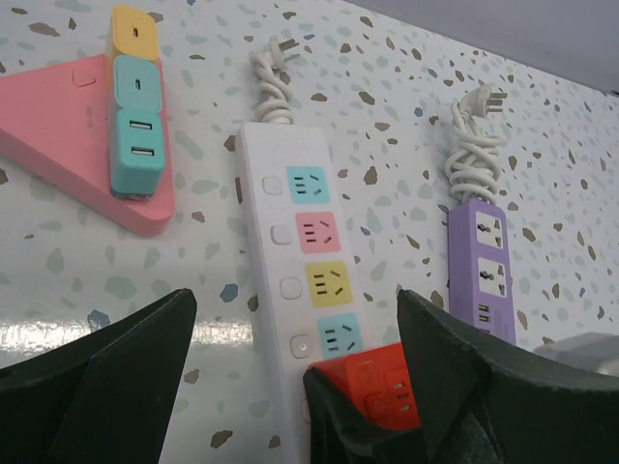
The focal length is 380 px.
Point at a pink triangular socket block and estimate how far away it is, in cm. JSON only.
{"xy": [52, 113], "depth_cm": 24.1}
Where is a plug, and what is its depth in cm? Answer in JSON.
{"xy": [480, 101], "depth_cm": 40.1}
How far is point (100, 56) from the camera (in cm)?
27.2
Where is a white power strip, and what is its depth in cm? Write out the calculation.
Pixel: (310, 311)
Edge pixels: (259, 296), (356, 279)
Size in pixels = sqrt((356 - 259)**2 + (296 - 279)**2) = 98 px
True size ~ 7.6 cm
Distance = focal length * true size / size in pixels = 380 * 7.6 / 98 = 29.5 cm
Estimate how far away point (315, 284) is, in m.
0.281
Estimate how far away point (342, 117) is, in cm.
39.9
